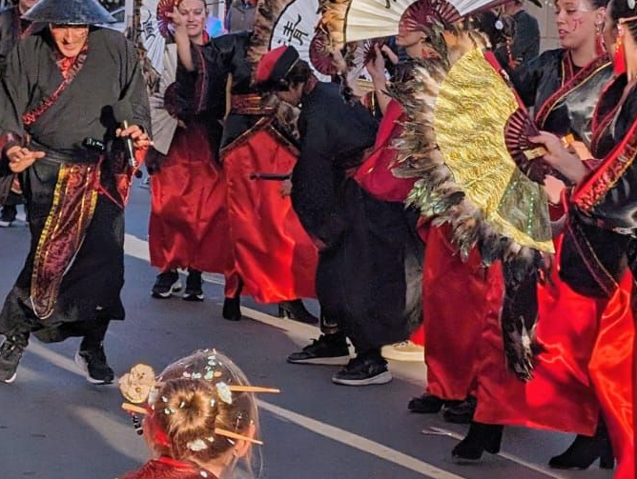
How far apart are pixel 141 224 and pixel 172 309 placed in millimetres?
4970

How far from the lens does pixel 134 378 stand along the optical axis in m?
3.91

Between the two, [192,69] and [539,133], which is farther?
[192,69]

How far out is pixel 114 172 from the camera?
10091 millimetres

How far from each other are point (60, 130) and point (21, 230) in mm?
7096

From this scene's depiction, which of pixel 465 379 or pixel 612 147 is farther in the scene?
pixel 465 379

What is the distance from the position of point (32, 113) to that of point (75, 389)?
1.44 m

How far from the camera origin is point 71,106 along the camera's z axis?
395 inches

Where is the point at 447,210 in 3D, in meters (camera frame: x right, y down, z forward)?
(0.50, -0.11, 7.88)

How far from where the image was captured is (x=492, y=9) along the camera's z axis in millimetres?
9609

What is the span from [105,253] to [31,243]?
415mm

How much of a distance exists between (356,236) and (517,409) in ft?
8.80

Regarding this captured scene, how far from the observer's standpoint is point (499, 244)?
7.75 meters

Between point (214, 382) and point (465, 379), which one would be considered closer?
point (214, 382)

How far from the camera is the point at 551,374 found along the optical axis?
7.83 meters

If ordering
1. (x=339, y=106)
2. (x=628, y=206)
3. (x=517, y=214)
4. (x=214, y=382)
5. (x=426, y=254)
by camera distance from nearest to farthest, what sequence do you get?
(x=214, y=382)
(x=628, y=206)
(x=517, y=214)
(x=426, y=254)
(x=339, y=106)

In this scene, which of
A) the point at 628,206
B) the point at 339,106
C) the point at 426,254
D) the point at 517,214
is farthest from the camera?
the point at 339,106

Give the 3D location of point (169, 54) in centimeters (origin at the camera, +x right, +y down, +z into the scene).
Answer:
(-103, -127, 1375)

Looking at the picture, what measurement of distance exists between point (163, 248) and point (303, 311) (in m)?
1.10

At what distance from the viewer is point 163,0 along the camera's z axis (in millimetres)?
13690

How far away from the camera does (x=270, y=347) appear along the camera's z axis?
11.3m

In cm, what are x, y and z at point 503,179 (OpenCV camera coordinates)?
(71, -23, 773)

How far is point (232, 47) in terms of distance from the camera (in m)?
12.6
